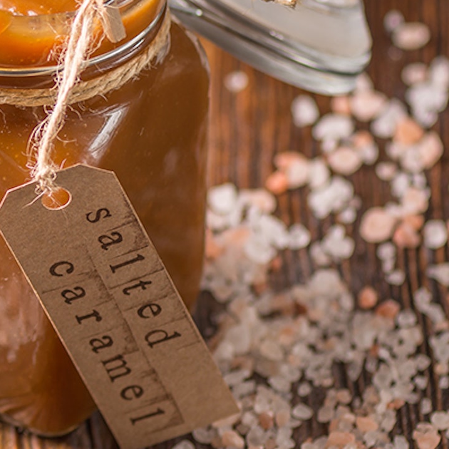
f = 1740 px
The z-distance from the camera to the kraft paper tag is 14.2 inches.
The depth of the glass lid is 14.7 inches.
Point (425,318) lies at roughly 16.2 inches from the camera.
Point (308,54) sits 14.9 inches from the camera.
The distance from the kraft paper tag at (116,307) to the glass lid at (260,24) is 2.7 inches.
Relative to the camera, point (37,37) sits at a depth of 13.2 inches.
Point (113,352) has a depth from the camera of 14.4 inches.
